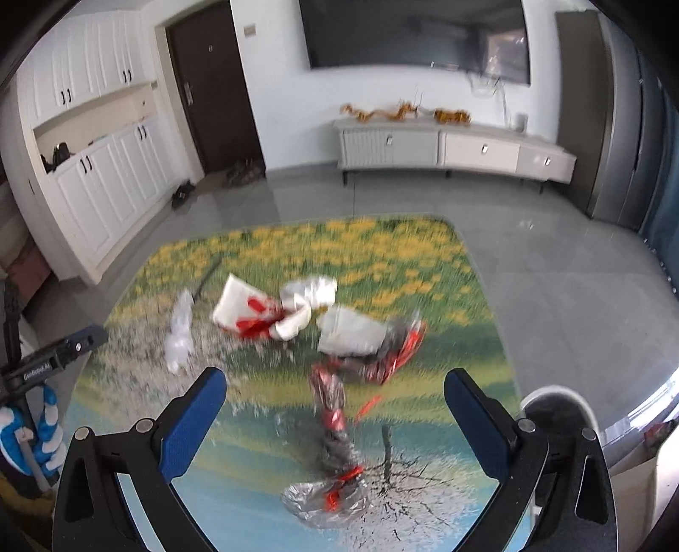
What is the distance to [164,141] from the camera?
182.3cm

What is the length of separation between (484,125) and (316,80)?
120.4cm

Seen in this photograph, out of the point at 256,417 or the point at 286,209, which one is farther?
the point at 286,209

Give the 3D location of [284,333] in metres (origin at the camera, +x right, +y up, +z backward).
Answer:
(-0.048, -0.035, -0.245)

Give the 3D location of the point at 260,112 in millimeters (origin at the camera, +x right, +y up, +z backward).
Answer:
(-538, 1316, -1486)

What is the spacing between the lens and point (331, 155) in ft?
5.62

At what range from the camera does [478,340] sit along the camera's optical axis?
0.24 metres

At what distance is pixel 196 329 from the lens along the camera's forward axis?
30.0 centimetres

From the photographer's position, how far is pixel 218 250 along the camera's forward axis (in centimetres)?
42.2

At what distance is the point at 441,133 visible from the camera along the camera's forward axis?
1.26 metres

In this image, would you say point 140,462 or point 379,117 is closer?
point 140,462

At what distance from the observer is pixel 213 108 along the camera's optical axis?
6.094ft

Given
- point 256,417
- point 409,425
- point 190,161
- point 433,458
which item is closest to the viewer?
point 433,458

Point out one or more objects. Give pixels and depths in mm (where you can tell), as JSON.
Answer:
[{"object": "low TV cabinet", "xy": [454, 146], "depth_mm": 1303}, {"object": "white round bin", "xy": [555, 407]}, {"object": "clear crumpled plastic bag", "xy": [180, 330]}, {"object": "twisted red-silver foil wrapper", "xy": [332, 428], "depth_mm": 186}]

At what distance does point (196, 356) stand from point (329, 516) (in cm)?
22.6

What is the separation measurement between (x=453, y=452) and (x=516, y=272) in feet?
3.32

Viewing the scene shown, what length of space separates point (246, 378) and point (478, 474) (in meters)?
0.23

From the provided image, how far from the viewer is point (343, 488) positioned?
0.15 meters
